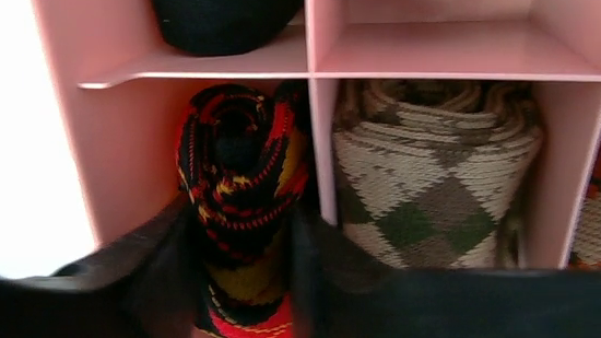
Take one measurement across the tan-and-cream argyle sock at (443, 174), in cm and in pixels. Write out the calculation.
Real size ≈ 5.2 cm
Endpoints: (334, 173), (527, 175)
Size in the image = sqrt((527 - 334)^2 + (175 - 173)^2) = 193 px
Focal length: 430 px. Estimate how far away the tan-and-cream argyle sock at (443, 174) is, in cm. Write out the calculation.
Distance from the camera = focal length * real size / size in the image = 430 * 5.2 / 193 = 11.6 cm
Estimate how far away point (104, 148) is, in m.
0.121
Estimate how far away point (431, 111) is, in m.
0.112
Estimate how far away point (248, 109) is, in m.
0.132
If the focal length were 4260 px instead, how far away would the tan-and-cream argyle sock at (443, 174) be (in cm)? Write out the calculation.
Distance from the camera = focal length * real size / size in the image = 4260 * 5.2 / 193 = 114.8 cm
